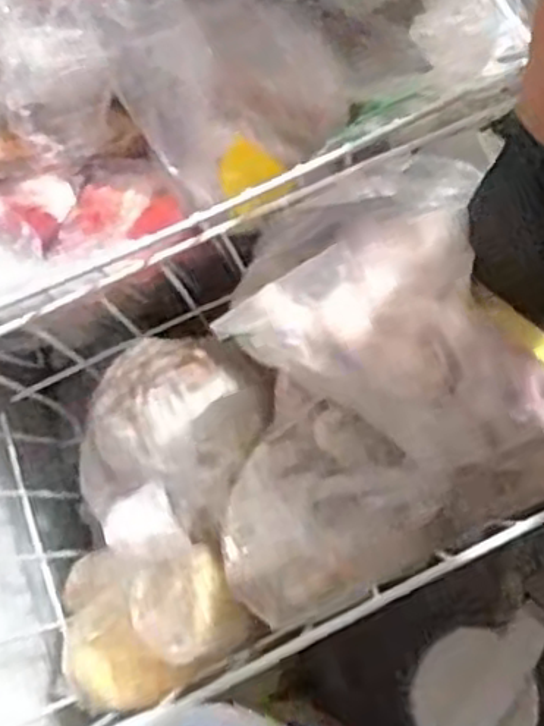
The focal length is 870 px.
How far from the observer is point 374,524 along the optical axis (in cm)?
56.6

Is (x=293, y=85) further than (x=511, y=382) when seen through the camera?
Yes

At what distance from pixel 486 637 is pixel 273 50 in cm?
47.2

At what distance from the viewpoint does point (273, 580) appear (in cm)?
57.0

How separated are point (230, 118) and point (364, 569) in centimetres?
30.3

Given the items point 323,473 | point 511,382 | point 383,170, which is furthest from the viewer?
point 323,473

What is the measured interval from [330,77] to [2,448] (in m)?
0.345

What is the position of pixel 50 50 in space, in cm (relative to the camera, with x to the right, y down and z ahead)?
(-15.4, -21.7, 59.6)

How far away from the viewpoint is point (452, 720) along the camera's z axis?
69.0cm

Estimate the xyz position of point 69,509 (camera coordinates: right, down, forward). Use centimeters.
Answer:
(-15.4, 10.7, 74.8)

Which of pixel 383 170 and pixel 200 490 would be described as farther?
pixel 200 490

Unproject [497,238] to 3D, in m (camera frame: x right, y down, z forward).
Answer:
(0.143, -0.078, 0.535)

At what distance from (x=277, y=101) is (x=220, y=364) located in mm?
188

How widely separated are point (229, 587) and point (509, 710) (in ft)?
0.793

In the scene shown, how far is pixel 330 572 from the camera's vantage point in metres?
0.564

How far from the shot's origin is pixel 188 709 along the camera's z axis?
1.624 ft

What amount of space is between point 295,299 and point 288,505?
12.9 cm

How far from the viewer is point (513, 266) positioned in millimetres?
530

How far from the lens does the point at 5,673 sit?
0.621m

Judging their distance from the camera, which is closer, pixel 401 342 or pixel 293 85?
pixel 401 342

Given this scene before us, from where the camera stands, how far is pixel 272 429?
61.1 cm

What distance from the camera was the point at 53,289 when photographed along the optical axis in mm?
571

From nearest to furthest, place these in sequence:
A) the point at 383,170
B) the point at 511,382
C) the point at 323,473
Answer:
the point at 511,382 → the point at 383,170 → the point at 323,473
